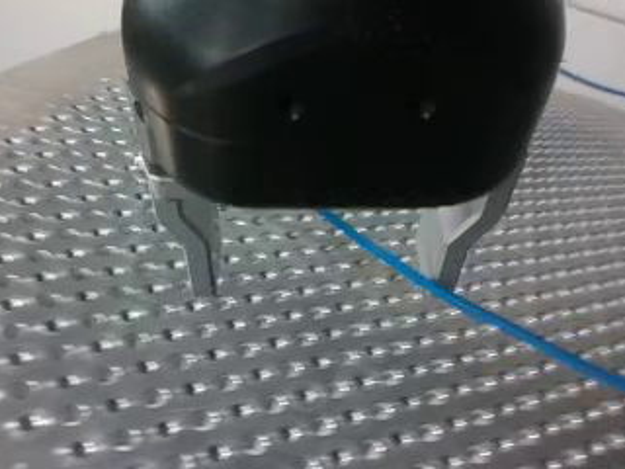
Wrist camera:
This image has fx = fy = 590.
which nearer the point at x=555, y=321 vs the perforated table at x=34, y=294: the perforated table at x=34, y=294
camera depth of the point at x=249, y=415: 217 mm
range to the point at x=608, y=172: 531 mm
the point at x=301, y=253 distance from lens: 311 mm
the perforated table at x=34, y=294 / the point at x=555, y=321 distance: 259 mm
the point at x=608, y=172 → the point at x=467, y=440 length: 375 mm
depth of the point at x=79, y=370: 211 mm
